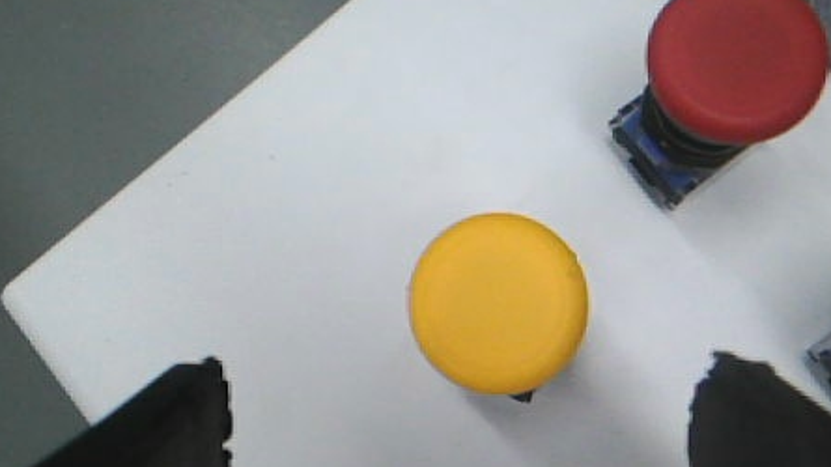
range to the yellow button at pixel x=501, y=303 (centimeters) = 19.2
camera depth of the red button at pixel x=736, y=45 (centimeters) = 19.8
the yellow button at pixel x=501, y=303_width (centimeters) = 3.7
